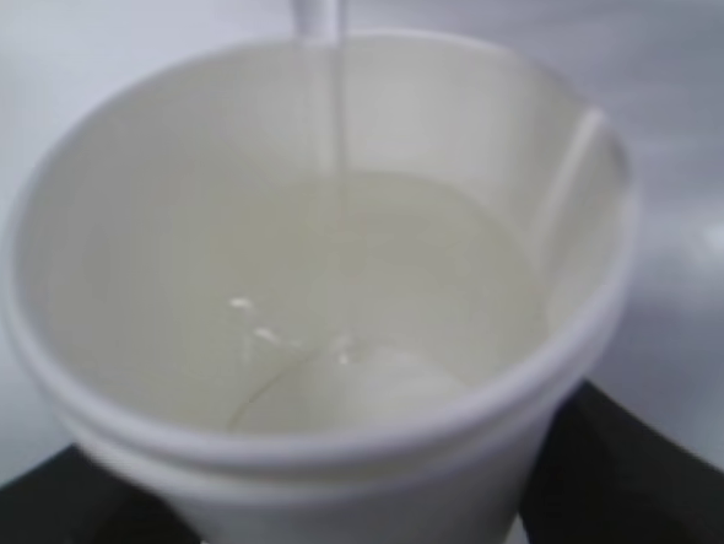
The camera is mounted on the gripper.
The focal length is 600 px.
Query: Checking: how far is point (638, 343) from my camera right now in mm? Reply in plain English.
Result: Point (638, 343) is at a depth of 165 mm.
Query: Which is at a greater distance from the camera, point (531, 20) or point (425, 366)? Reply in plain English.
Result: Measured from the camera, the farther of point (531, 20) and point (425, 366) is point (531, 20).
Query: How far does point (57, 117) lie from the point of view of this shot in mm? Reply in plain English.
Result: Measured from the camera, point (57, 117) is 248 mm away.
